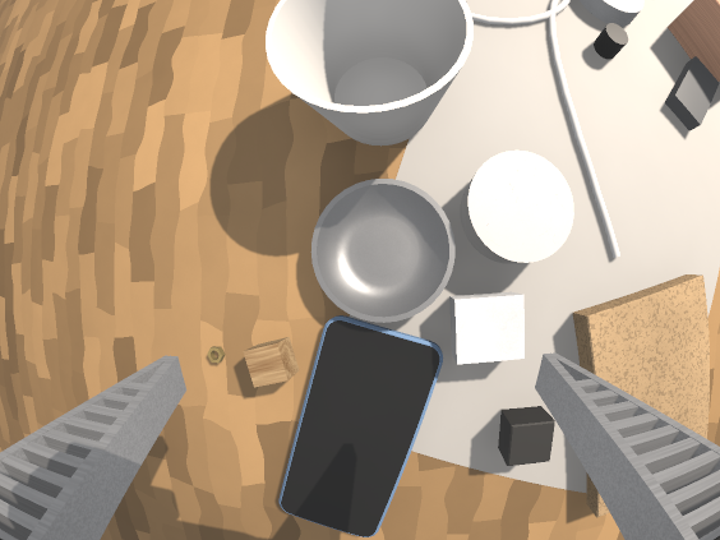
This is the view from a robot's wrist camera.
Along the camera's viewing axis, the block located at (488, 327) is 7.1in out.
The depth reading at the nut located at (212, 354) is 8.8in.
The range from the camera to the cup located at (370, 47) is 7.8in.
